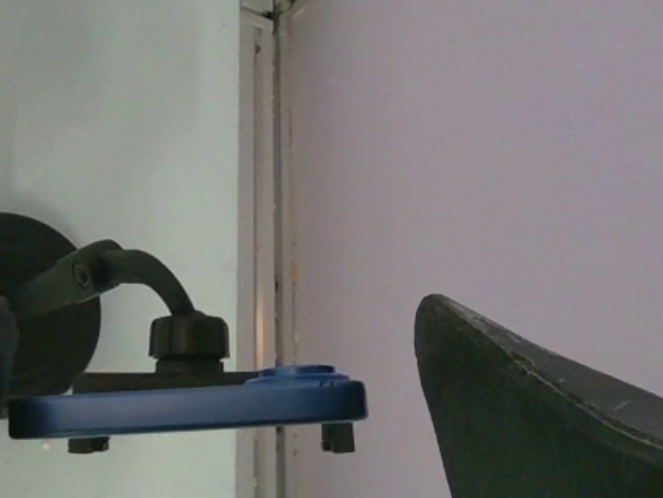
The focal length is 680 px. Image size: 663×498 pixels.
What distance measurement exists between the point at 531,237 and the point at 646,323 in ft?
0.246

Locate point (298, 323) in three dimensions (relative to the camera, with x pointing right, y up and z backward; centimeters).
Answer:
(-2.8, -5.9, -53.9)

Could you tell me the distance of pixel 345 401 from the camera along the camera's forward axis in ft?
0.428

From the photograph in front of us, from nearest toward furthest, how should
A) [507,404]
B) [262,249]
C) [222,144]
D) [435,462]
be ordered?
1. [507,404]
2. [435,462]
3. [222,144]
4. [262,249]

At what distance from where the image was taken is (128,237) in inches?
16.43

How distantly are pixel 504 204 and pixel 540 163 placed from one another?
1.20 inches

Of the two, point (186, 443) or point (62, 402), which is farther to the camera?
point (186, 443)

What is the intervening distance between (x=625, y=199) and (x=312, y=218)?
239 mm

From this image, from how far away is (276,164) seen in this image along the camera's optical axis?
546 millimetres

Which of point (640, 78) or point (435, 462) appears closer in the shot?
point (640, 78)

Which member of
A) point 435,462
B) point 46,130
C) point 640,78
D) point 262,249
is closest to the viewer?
point 640,78

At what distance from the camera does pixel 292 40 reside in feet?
1.905

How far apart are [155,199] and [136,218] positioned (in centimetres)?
2.0

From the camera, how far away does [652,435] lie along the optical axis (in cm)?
8.0

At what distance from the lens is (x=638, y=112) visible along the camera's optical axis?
364 millimetres

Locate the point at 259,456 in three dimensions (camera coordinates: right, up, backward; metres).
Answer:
(-0.053, -0.148, -0.487)

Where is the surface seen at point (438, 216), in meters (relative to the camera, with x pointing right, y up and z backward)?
(0.066, 0.021, -0.450)

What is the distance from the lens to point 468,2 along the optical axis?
1.480ft

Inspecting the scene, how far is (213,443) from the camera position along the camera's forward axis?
428mm

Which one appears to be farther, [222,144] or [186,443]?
[222,144]

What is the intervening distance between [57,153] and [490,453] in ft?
1.160

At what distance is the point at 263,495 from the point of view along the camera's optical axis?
0.484 metres

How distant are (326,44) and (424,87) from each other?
11.9 centimetres
